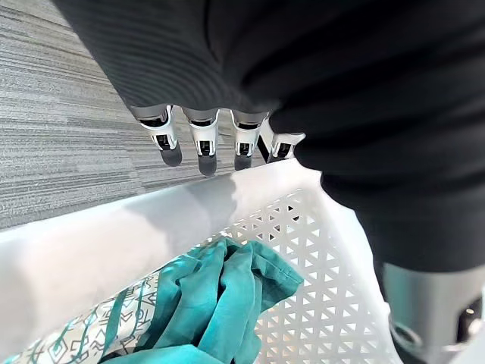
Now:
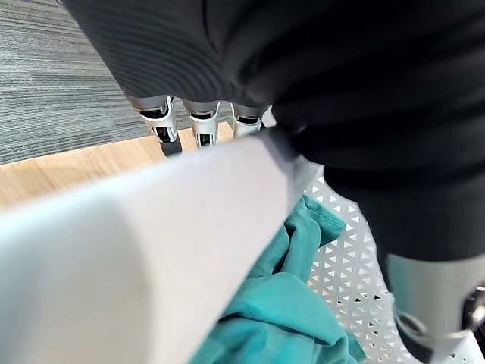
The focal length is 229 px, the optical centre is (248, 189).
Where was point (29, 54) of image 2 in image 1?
[70, 99]
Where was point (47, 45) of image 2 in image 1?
[88, 93]
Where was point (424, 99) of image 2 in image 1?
on the gripper
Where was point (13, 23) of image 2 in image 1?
[61, 72]
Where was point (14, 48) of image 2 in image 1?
[57, 93]
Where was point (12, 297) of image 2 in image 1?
out of view
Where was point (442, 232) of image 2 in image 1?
on the gripper
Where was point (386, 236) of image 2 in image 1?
on the gripper
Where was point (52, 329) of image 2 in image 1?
out of view
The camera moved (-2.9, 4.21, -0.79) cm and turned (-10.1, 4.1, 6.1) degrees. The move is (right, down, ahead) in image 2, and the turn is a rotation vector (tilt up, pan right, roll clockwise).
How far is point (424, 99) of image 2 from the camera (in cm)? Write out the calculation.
Same point in image 1: it moves with the camera, so can't triangulate
Depth by eye ≈ 4.5 cm
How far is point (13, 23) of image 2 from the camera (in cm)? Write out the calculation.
Same point in image 1: (61, 72)
Lens distortion: too large to triangulate
Depth by eye ≈ 64.0 cm
